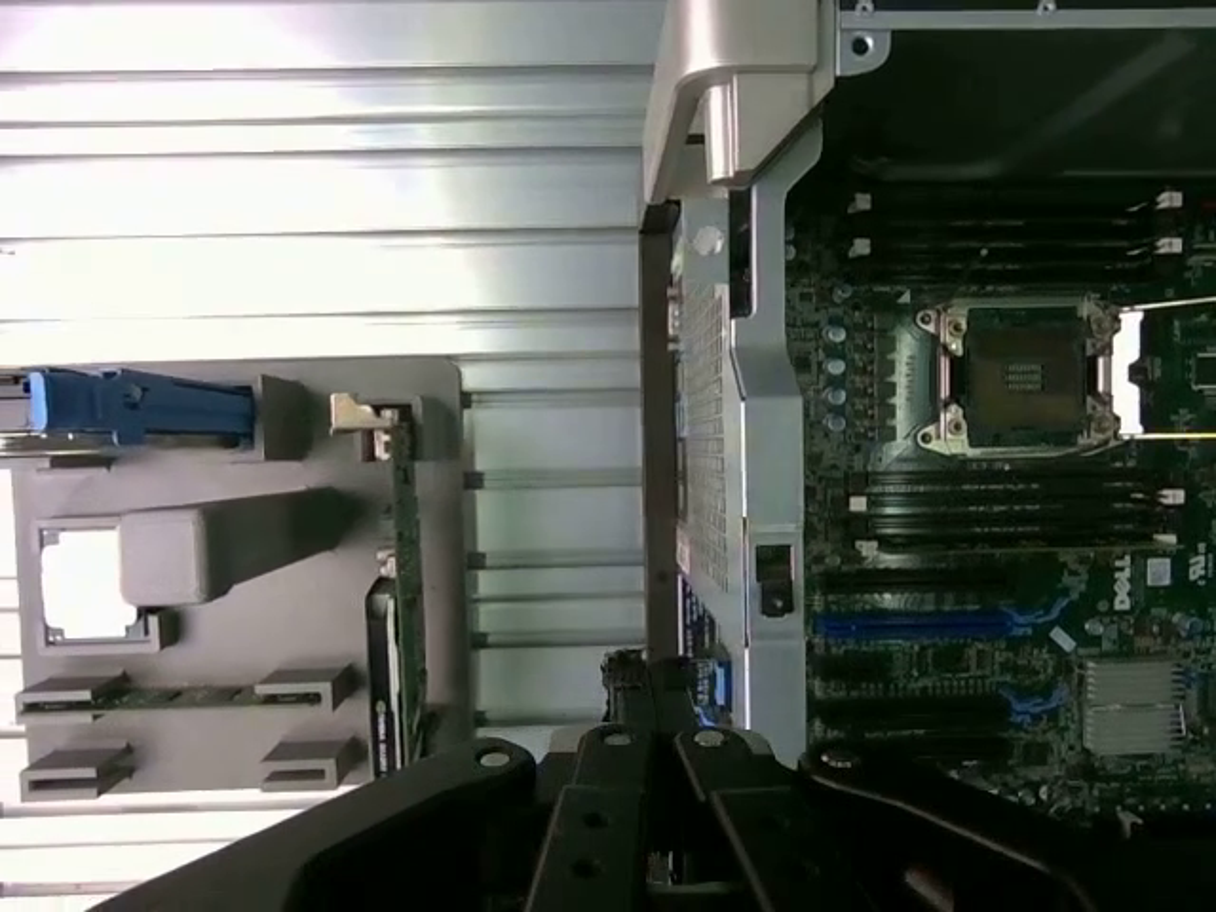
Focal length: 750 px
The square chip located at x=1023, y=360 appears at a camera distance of 35 centimeters.
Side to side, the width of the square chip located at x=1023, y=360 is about 6 centimeters.
